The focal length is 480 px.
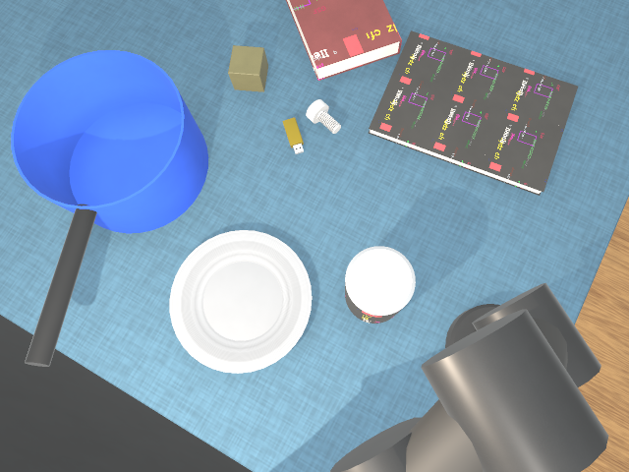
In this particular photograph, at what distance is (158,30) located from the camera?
729 millimetres

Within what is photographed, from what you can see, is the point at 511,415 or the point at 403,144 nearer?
the point at 511,415

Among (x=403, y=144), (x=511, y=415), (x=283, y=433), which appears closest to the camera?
(x=511, y=415)

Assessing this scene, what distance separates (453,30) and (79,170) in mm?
566

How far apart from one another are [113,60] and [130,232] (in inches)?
8.48

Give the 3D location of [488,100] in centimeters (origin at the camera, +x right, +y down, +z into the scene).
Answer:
(23.8, -18.4, 65.4)

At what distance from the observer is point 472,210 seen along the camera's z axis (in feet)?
2.07

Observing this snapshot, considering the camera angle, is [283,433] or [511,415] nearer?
[511,415]

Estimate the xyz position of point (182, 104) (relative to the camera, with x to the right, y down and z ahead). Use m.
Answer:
(-0.152, -0.151, 0.565)

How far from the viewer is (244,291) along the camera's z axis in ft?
2.03

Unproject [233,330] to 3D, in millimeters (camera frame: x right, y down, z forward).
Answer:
(-100, 118, 606)

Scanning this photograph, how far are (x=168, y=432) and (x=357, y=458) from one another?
659 mm

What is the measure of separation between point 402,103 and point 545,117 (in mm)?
193

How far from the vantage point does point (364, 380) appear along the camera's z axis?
585 millimetres

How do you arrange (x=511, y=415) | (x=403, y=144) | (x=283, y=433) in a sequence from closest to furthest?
(x=511, y=415)
(x=283, y=433)
(x=403, y=144)

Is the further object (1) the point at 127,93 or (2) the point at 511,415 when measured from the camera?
(1) the point at 127,93

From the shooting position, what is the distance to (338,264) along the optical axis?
62.3 cm

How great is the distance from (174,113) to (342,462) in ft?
1.71

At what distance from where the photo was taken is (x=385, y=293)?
0.50 m

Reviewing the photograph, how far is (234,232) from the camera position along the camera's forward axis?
0.62 metres

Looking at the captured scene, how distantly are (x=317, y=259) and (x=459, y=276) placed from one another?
0.18 metres

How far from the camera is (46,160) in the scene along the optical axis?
0.62 m

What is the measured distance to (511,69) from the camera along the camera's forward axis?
664 mm
